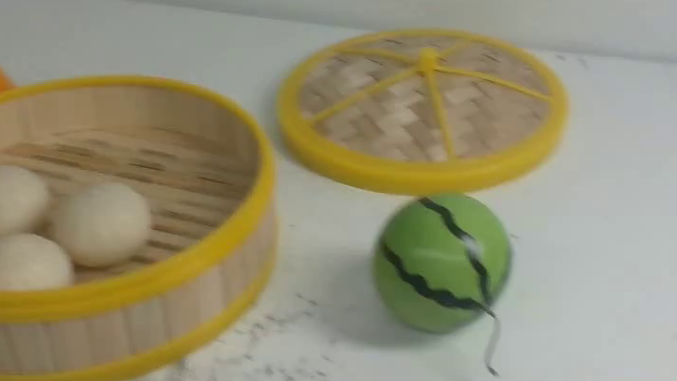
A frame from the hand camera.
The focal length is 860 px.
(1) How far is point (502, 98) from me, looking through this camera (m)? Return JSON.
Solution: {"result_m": 0.627}
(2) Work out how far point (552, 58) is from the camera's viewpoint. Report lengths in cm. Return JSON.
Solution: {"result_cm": 74.7}
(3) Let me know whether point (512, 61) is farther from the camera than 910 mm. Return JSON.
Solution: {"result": false}
